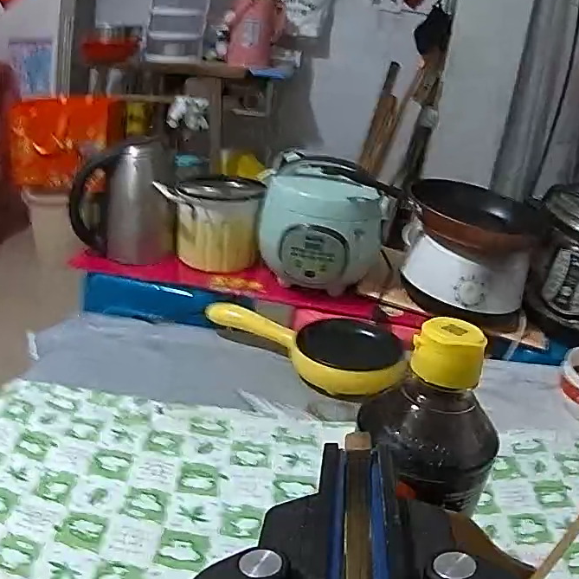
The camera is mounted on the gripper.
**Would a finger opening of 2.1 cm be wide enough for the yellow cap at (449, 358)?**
No

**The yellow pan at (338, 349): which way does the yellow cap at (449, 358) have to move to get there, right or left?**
Left

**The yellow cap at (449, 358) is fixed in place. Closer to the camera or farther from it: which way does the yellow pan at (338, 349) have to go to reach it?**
Closer

